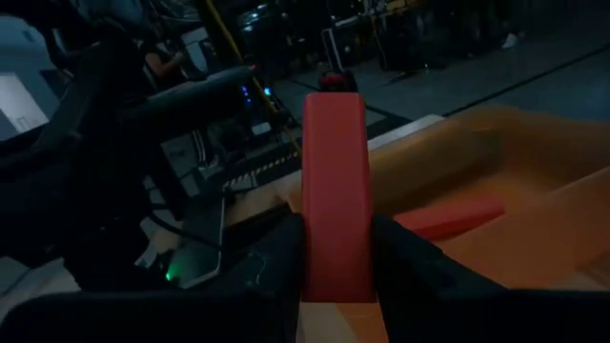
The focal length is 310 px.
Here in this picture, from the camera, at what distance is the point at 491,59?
11.299 feet

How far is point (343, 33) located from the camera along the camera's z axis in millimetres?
4785

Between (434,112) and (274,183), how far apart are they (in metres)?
2.553

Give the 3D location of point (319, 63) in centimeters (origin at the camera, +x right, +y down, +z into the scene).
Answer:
(19.1, -178.4, 502.3)

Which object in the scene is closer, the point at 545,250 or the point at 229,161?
the point at 545,250

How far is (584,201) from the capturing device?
0.492 ft

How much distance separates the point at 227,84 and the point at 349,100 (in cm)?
45.9

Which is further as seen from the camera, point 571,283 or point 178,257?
point 178,257

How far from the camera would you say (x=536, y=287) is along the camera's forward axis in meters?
0.169

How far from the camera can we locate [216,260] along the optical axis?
0.872ft

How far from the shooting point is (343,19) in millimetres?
4717

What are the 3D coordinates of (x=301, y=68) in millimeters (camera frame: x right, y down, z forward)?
(-105, -1709, 5032)

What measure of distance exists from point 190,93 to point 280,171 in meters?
2.084

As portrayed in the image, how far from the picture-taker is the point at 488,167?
0.876ft

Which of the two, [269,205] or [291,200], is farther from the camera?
[269,205]

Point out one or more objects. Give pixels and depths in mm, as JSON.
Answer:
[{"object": "red block", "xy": [335, 181], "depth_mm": 99}]

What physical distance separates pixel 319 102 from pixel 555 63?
11.523 ft

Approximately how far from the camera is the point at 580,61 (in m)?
2.579
